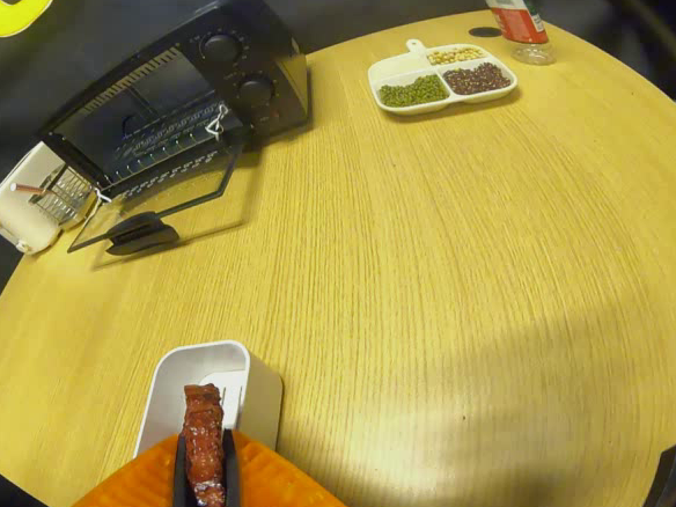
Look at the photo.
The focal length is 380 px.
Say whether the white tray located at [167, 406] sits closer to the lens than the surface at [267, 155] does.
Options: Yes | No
Yes
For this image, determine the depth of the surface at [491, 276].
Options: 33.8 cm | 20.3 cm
20.3 cm
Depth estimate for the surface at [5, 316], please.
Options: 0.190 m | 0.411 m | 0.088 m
0.411 m
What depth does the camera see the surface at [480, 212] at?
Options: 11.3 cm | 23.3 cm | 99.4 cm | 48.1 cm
23.3 cm
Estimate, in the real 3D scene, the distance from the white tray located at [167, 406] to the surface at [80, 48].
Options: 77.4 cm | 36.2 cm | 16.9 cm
77.4 cm
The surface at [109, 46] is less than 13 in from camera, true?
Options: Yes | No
No
